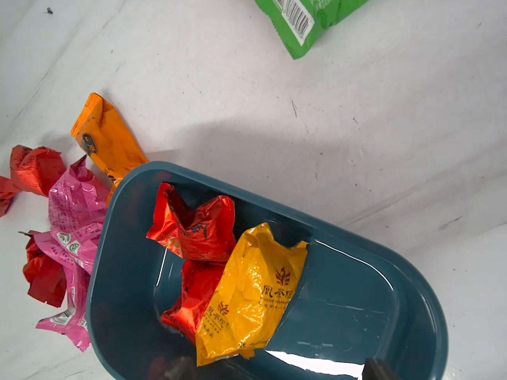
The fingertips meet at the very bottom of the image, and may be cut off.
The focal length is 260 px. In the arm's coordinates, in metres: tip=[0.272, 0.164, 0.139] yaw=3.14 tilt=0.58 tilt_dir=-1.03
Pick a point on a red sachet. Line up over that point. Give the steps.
Red sachet: pixel (195, 234)
Going straight down, the gripper lands at: (329, 298)
Gap right in the picture ≈ -0.096 m
Gap up in the picture ≈ 0.048 m
Picture right, in the arm's axes = (cos(yaw), sin(yaw)) = (cos(3.14), sin(3.14)) = (-1.000, 0.002)
Picture up, in the arm's axes = (-sin(yaw), cos(yaw)) = (-0.002, -1.000)
Move = gap right * picture right + gap up * picture up = -0.096 * (-1.000, 0.002) + 0.048 * (-0.002, -1.000) = (0.096, -0.048) m
Target = tip + move = (0.272, 0.164) + (0.096, -0.048) = (0.368, 0.116) m
Distance to move = sqrt(0.096^2 + (-0.048)^2) = 0.107 m
Lined up before the move (within 0.02 m)? 0.107 >= 0.02, so no
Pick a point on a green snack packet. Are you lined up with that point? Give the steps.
Green snack packet: pixel (301, 15)
Going straight down, the gripper lands at: (329, 298)
Gap right in the picture ≈ -0.014 m
Gap up in the picture ≈ 0.191 m
Picture right, in the arm's axes = (cos(yaw), sin(yaw)) = (cos(3.14), sin(3.14)) = (-1.000, 0.002)
Picture up, in the arm's axes = (-sin(yaw), cos(yaw)) = (-0.002, -1.000)
Move = gap right * picture right + gap up * picture up = -0.014 * (-1.000, 0.002) + 0.191 * (-0.002, -1.000) = (0.014, -0.191) m
Target = tip + move = (0.272, 0.164) + (0.014, -0.191) = (0.286, -0.027) m
Distance to move = sqrt(0.014^2 + (-0.191)^2) = 0.192 m
Lined up (within 0.02 m)? 0.192 >= 0.02, so no
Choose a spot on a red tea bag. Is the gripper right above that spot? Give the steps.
Red tea bag: pixel (36, 166)
Going straight down, the gripper lands at: (329, 298)
Gap right in the picture ≈ -0.301 m
Gap up in the picture ≈ 0.113 m
Picture right, in the arm's axes = (cos(yaw), sin(yaw)) = (cos(3.14), sin(3.14)) = (-1.000, 0.002)
Picture up, in the arm's axes = (-sin(yaw), cos(yaw)) = (-0.002, -1.000)
Move = gap right * picture right + gap up * picture up = -0.301 * (-1.000, 0.002) + 0.113 * (-0.002, -1.000) = (0.301, -0.114) m
Target = tip + move = (0.272, 0.164) + (0.301, -0.114) = (0.573, 0.050) m
Distance to move = sqrt(0.301^2 + (-0.114)^2) = 0.322 m
Lined up (within 0.02 m)? 0.322 >= 0.02, so no
